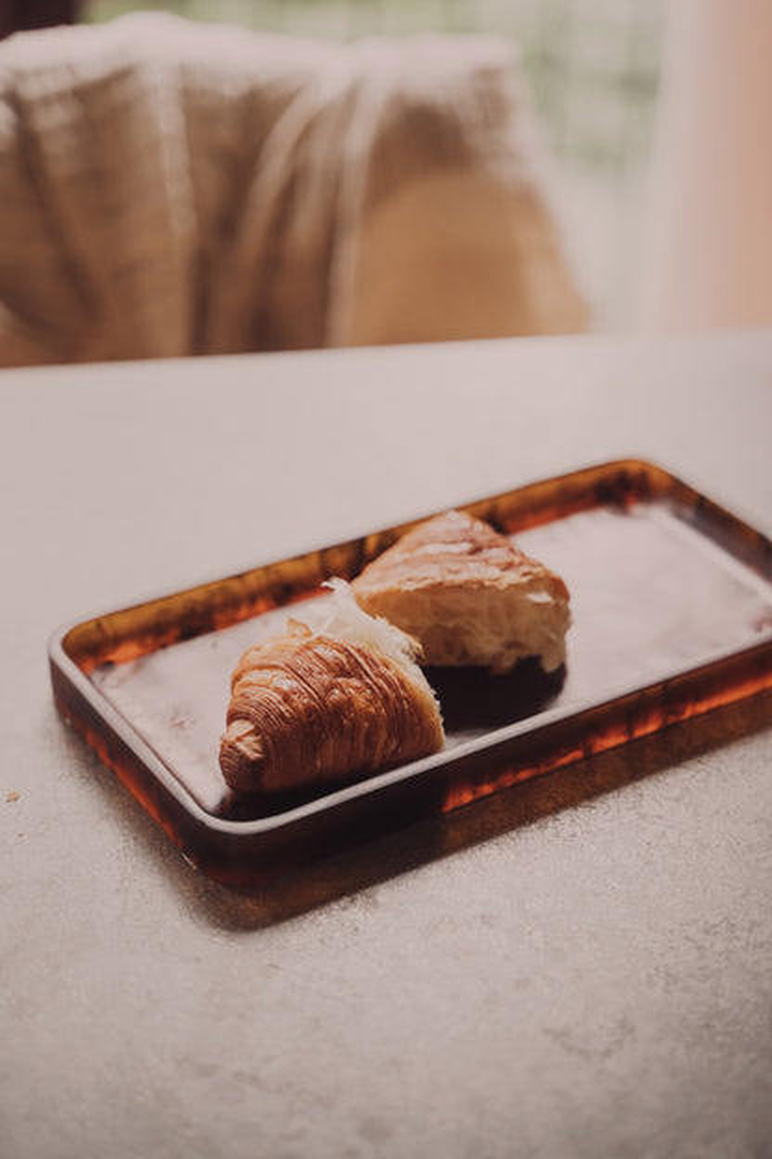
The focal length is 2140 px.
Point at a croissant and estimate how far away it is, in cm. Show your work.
Pixel: (327, 704)
Edges: (219, 749), (420, 671)
Size in pixels = √((420 − 219)² + (749 − 671)²) = 216 px
Real size ≈ 7.5 cm
Depth = focal length × real size / size in pixels = 2140 × 7.5 / 216 = 74.3 cm
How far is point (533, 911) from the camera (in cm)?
73.0
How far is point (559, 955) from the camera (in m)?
0.714
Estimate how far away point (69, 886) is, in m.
0.734
